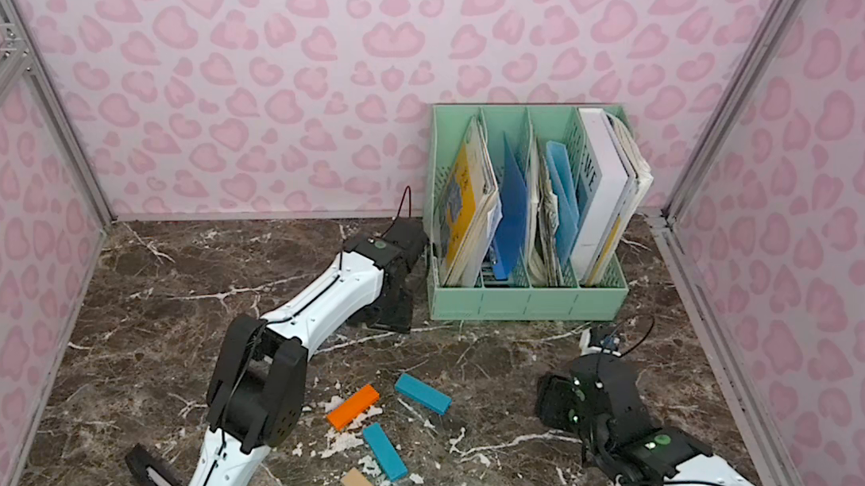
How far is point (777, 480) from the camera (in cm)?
90.2
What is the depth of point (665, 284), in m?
1.123
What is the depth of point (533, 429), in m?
0.940
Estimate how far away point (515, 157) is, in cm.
108.9
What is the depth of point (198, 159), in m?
1.168
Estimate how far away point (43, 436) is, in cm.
93.9
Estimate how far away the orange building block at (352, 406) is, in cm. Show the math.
Opposite edges: (330, 424), (375, 389)
True size ≈ 9.2 cm
Size in pixels = sqrt((375 - 330)^2 + (424 - 389)^2) = 57 px
Focal length ≈ 590 px
Distance = focal length * true size / size in pixels = 590 * 9.2 / 57 = 95.2 cm
